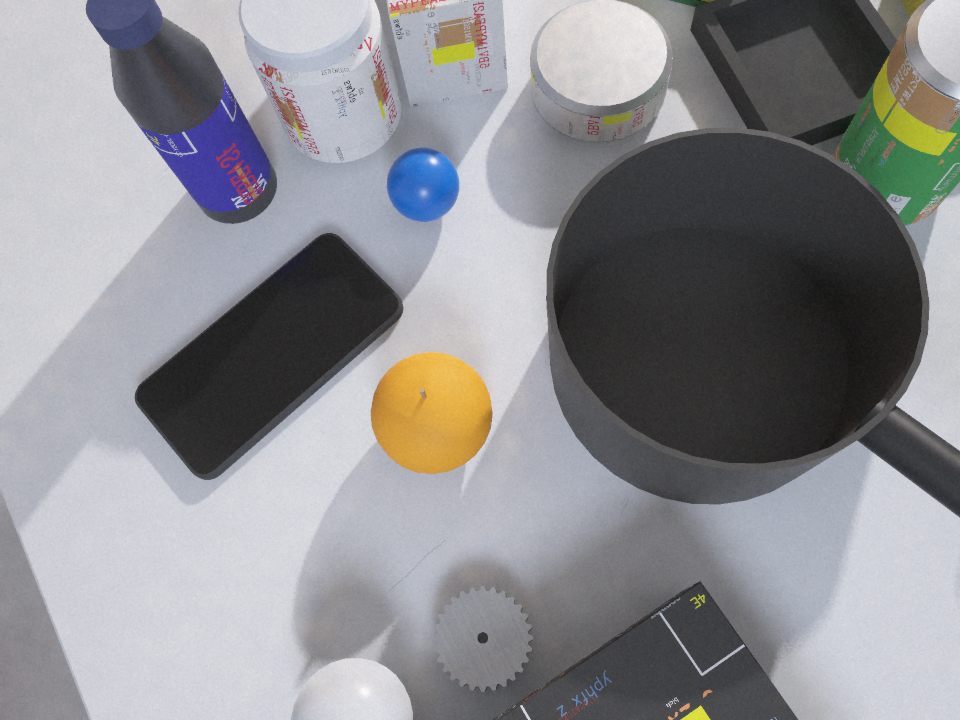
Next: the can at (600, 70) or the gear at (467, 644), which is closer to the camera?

The gear

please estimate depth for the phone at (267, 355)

Around 485 millimetres

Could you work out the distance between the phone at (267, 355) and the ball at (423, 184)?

Around 132 millimetres

